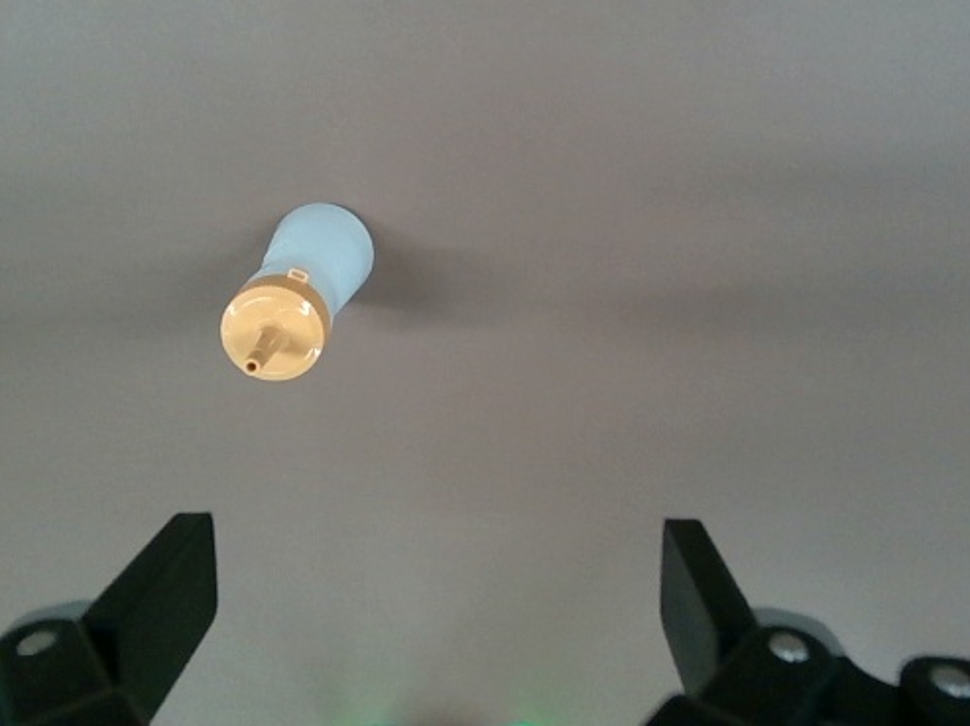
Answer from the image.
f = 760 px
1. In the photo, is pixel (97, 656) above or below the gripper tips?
Below.
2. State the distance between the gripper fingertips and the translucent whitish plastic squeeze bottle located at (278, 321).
9.8 in.
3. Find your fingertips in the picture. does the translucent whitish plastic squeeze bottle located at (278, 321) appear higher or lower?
Higher.
